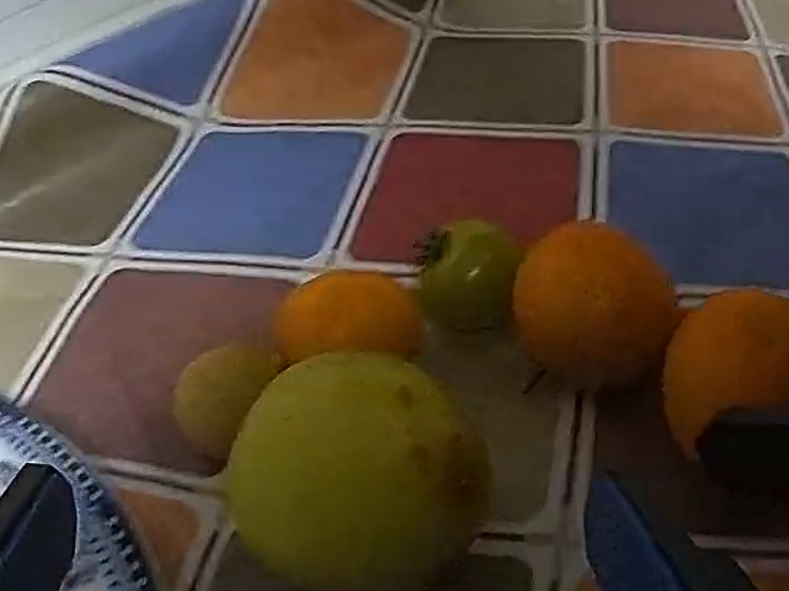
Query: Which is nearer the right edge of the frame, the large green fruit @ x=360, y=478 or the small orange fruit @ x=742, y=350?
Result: the small orange fruit
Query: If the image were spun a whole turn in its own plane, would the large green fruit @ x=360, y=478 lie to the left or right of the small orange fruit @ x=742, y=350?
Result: left
